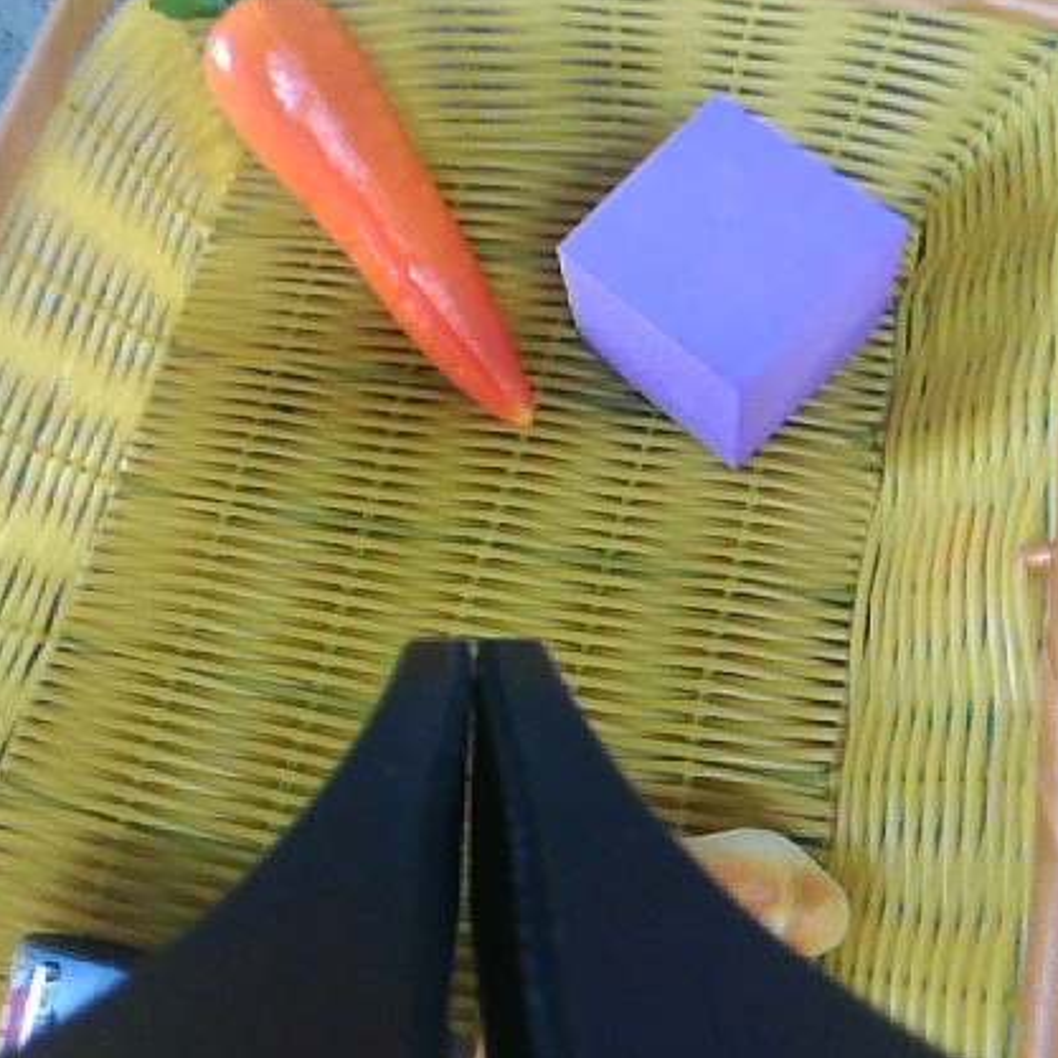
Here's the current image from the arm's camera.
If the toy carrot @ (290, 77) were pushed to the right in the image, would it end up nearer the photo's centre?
yes

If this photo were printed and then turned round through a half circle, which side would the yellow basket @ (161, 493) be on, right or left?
right

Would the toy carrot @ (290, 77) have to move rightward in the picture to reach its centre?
yes

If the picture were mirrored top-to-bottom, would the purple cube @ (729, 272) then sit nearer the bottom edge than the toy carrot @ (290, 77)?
no

